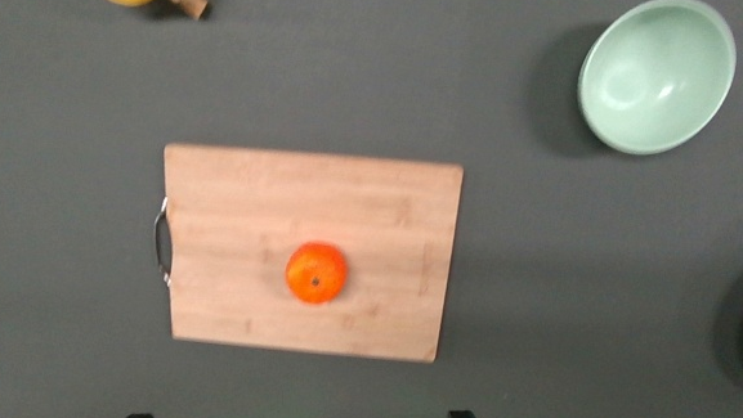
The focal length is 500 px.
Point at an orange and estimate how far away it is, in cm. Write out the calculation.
Location: (317, 273)
Opposite edges: (285, 273), (348, 273)
Size in pixels = 348 - 285 = 63 px
Real size: about 6.9 cm
Depth = focal length * real size / size in pixels = 500 * 6.9 / 63 = 54.8 cm
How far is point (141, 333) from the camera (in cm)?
64.0
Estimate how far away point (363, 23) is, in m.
0.511
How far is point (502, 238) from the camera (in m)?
0.572
